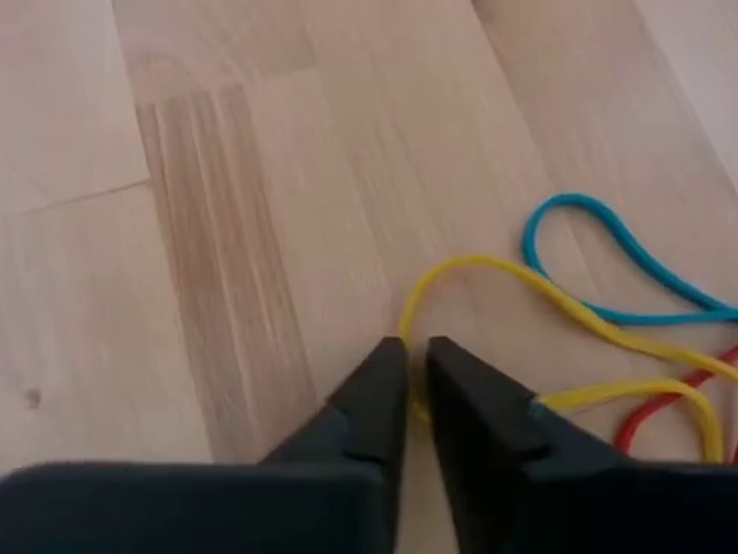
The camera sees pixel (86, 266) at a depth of 9.5cm.
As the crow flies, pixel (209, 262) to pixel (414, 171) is 4.6cm.
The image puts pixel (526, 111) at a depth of 11.1cm.
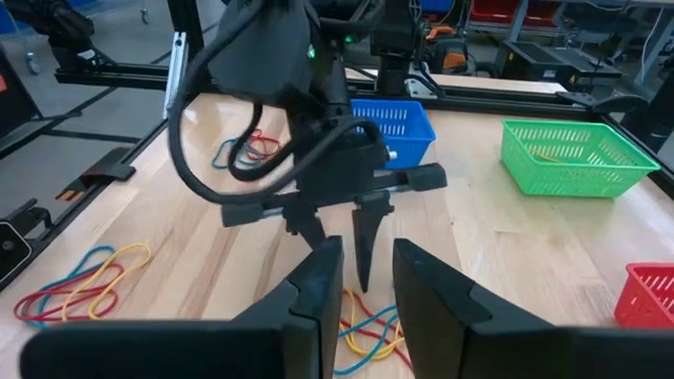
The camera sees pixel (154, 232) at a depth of 36.3cm.
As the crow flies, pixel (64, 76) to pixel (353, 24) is 66.8cm.
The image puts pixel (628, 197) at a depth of 44.3cm.
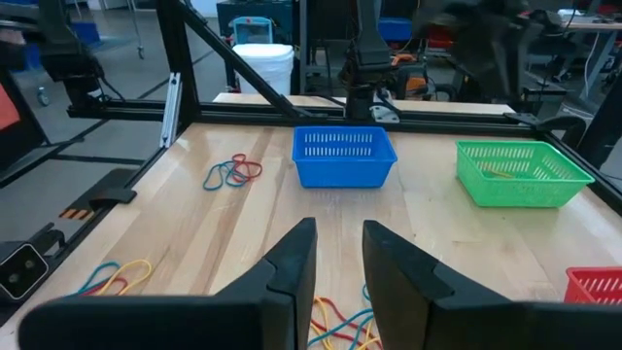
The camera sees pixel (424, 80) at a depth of 202.3cm.
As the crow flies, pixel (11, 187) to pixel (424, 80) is 262.7cm.
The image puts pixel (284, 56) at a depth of 218.2cm.
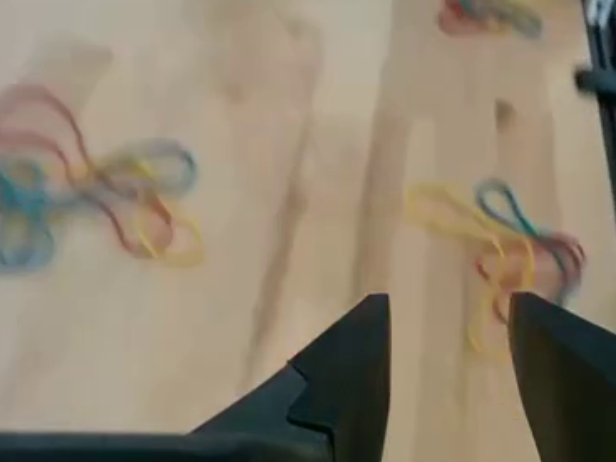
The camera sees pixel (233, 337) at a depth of 30.1cm.
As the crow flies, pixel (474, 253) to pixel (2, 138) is 29.6cm.
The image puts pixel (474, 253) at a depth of 33.9cm.
